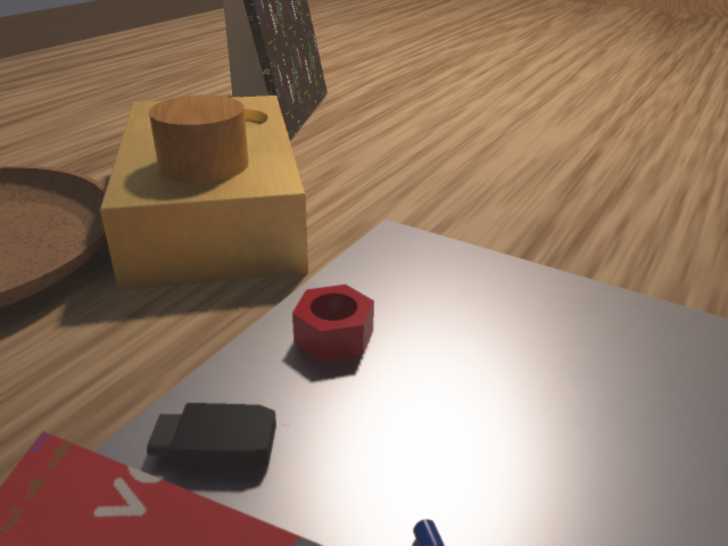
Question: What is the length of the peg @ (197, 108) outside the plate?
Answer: About 3.1 cm.

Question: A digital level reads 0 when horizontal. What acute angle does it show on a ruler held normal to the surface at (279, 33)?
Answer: About 12 degrees.

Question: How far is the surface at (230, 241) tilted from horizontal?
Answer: About 90 degrees.

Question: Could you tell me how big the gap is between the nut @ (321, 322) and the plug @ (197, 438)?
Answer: About 4.0 cm.

